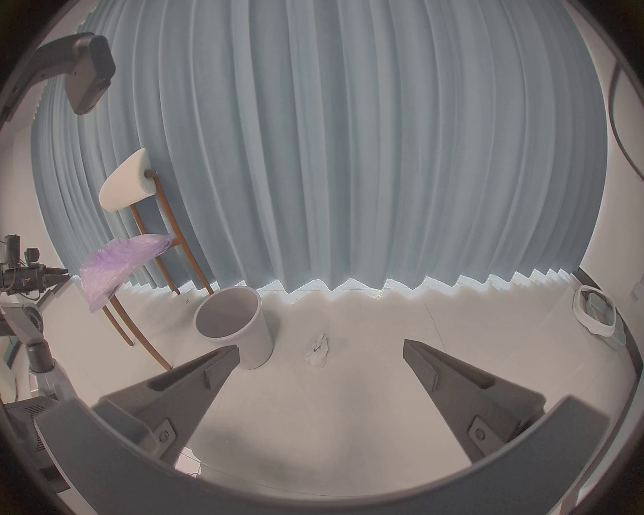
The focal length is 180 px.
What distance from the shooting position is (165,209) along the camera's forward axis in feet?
1.987

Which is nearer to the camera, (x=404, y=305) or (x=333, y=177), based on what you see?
(x=333, y=177)

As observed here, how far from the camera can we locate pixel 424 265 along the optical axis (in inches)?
29.64

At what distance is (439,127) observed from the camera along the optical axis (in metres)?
0.465

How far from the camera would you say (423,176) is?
562 mm

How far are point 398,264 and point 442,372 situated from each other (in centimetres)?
79.6

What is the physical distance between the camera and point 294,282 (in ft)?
2.830

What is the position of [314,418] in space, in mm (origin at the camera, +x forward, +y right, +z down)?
(415, -23, 475)

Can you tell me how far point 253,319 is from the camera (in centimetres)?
47.5

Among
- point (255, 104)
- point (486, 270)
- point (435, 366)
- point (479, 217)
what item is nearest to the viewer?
point (435, 366)

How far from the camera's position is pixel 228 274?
923 mm

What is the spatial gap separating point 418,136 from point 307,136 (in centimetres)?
38.1

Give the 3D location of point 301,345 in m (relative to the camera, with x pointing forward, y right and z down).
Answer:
(0.644, -0.078, 0.339)

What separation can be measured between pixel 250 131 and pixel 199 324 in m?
0.660

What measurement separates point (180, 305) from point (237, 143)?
92.9 centimetres

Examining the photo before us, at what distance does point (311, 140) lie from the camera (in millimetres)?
559

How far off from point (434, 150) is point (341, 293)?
72.0 cm

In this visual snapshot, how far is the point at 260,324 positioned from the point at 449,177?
0.854 metres

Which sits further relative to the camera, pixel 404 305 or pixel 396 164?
pixel 404 305

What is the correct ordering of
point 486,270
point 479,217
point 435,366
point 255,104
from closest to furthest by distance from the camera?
point 435,366, point 255,104, point 479,217, point 486,270

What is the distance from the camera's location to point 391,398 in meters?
0.439

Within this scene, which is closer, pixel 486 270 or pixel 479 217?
pixel 479 217

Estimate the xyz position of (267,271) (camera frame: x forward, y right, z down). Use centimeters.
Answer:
(91.2, -28.2, 7.2)
